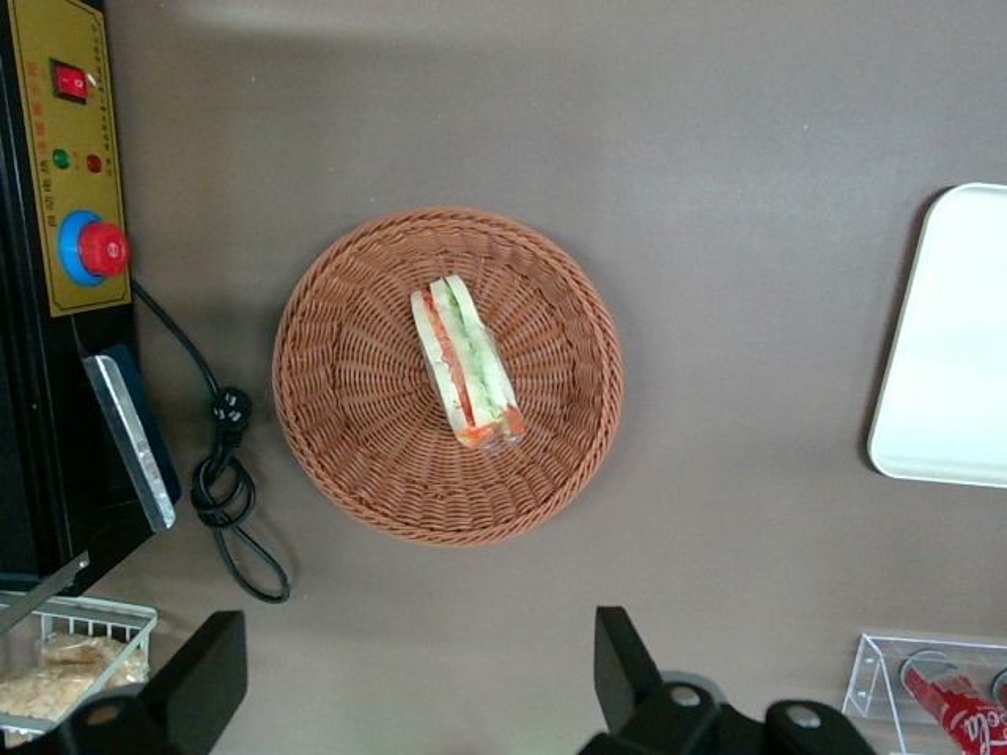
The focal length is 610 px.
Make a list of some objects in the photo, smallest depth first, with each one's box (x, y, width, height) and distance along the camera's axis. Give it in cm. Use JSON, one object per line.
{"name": "wrapped sandwich", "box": [411, 275, 115, 173], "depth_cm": 44.6}
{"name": "red soda can", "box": [900, 650, 107, 105], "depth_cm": 54.8}
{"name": "white rectangular tray", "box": [869, 184, 138, 304], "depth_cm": 55.8}
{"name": "round wicker tray", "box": [272, 208, 351, 338], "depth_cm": 56.0}
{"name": "packaged bread", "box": [0, 664, 102, 56], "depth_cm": 56.0}
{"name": "packaged bread", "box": [41, 632, 108, 57], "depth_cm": 59.1}
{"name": "white plastic basket", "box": [0, 593, 157, 151], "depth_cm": 61.4}
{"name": "clear plastic container", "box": [842, 634, 165, 121], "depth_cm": 63.6}

